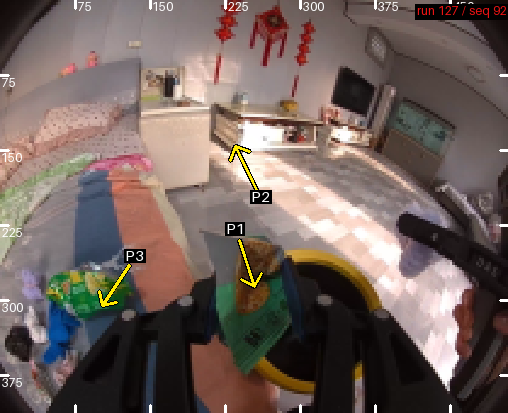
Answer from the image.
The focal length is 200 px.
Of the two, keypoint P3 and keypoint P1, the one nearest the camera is keypoint P1.
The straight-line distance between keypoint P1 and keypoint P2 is one hundred ninety-nine centimetres.
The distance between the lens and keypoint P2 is one hundred ninety-three centimetres.
